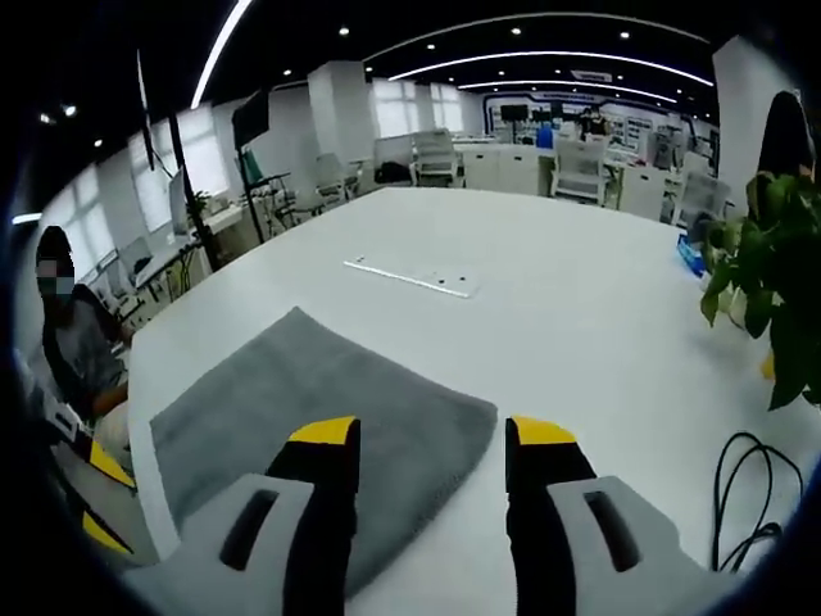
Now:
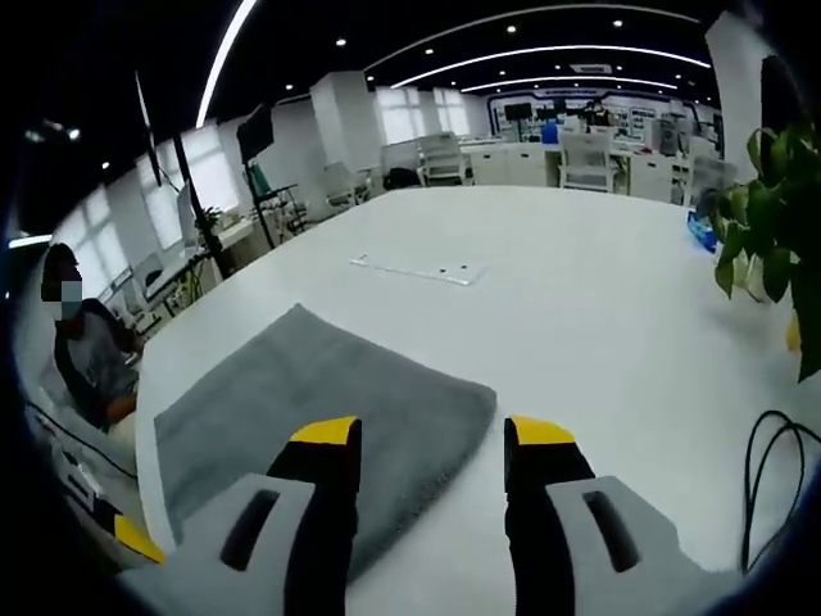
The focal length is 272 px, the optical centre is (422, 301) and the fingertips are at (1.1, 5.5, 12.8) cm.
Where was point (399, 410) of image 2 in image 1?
[404, 422]
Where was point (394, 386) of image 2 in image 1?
[398, 399]
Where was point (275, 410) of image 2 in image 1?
[276, 417]
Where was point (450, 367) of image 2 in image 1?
[452, 381]
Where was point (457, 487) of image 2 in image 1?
[456, 502]
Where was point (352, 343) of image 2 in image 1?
[354, 353]
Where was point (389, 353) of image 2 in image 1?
[392, 365]
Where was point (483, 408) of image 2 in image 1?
[484, 421]
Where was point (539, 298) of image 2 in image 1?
[534, 315]
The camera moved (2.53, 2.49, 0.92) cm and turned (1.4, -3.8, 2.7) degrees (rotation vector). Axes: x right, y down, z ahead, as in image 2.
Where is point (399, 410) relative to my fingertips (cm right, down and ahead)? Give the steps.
Match in image 1: (404, 422)
Lens distortion: small
Without the rotation = (404, 422) rotated by (-1.4, 3.8, -2.7) degrees = (428, 430)
Shift in x = 428 − 399 = 29 px
Pixels from centre = 428 − 422 = 6 px
Depth = (focal length × move right − pixels from centre × move ahead) ÷ shift = (272 × 2.53 − 6 × 0.92) ÷ 29 = (688.16 − 5.52) ÷ 29 = 682.64 ÷ 29 = 23.5 cm
Right of the camera ≈ -2.1 cm
Down from the camera ≈ 10.0 cm
From the fingertips = (right, down, depth) − fingertips = (-2.1, 10.0, 23.5) − (1.1, 5.5, 12.8) = (-3.2, 4.5, 10.7) cm
If I closed now, would that point be between the fingertips? no
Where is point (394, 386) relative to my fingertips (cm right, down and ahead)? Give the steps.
Match in image 1: (398, 399)
Lens distortion: small
Without the rotation = (398, 399) rotated by (-1.4, 3.8, -2.7) degrees = (421, 407)
Shift in x = 421 − 394 = 27 px
Pixels from centre = 421 − 422 = -1 px
Depth = (focal length × move right − pixels from centre × move ahead) ÷ shift = (272 × 2.53 − (-1) × 0.92) ÷ 27 = (688.16 − (-0.92)) ÷ 27 = 689.08 ÷ 27 = 25.5 cm
Right of the camera ≈ -2.8 cm
Down from the camera ≈ 8.4 cm
From the fingertips = (right, down, depth) − fingertips = (-2.8, 8.4, 25.5) − (1.1, 5.5, 12.8) = (-3.9, 2.9, 12.7) cm
If I closed now, would that point be between the fingertips? no
